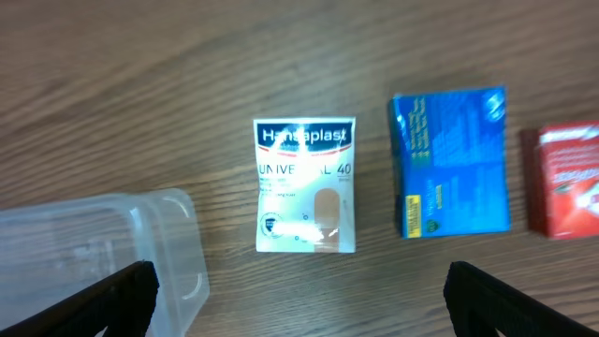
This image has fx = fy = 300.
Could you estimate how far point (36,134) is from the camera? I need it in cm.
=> 29.3
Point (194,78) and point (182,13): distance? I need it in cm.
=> 5.8
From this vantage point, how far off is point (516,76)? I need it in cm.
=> 25.0
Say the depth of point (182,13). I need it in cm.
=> 27.1
